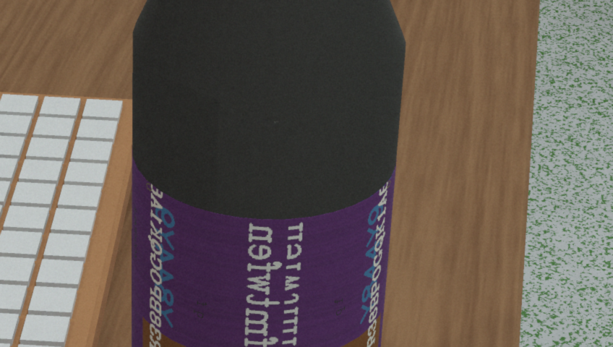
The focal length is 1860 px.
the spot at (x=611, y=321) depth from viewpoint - 2034 millimetres
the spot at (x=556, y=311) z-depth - 2045 millimetres
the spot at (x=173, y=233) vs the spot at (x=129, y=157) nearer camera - the spot at (x=173, y=233)
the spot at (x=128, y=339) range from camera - 708 millimetres
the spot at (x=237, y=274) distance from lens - 511 millimetres
